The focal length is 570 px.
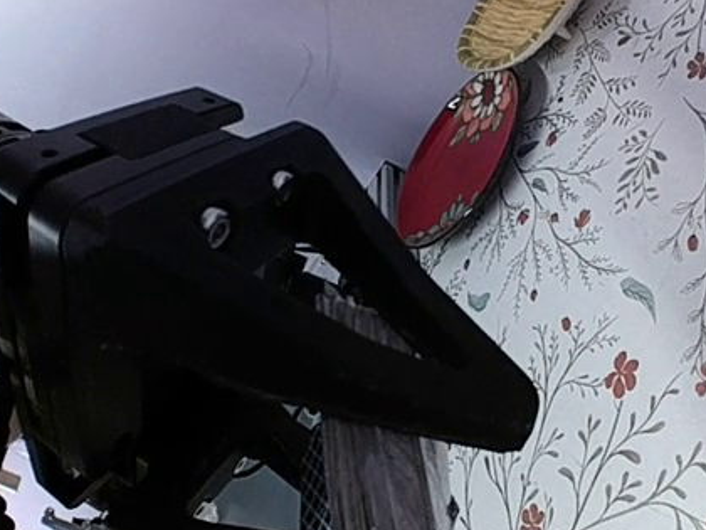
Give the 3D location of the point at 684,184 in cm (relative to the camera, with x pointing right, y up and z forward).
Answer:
(14.9, 3.8, 22.8)

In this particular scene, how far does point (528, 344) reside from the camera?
28.8 centimetres

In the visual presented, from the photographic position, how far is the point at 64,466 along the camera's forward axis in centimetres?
13.2

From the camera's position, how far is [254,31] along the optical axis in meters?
0.542

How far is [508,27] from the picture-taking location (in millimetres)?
441

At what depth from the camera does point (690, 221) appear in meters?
0.217

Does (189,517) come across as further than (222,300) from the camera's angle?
Yes

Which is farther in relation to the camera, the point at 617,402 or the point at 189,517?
the point at 617,402

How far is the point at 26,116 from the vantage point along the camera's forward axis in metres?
0.597

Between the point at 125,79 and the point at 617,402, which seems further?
the point at 125,79

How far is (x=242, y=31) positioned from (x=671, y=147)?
0.438 meters

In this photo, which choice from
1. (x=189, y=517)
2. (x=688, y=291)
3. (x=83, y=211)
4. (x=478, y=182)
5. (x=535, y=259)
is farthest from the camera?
(x=478, y=182)

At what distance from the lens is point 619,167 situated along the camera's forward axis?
0.275 meters

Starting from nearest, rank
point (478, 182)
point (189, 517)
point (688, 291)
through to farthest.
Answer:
point (189, 517) < point (688, 291) < point (478, 182)

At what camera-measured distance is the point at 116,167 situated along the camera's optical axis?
92 mm

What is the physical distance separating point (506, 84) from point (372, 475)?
1.263 feet

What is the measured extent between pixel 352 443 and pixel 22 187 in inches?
2.69

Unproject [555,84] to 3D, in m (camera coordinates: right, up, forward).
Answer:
(0.139, 0.127, 0.369)

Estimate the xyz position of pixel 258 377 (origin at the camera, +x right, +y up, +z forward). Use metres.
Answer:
(-0.015, -0.017, 0.087)

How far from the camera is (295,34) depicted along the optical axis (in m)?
0.545

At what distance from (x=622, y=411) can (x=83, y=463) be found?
0.652ft

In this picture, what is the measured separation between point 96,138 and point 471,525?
0.829ft

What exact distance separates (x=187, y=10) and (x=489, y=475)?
0.502m
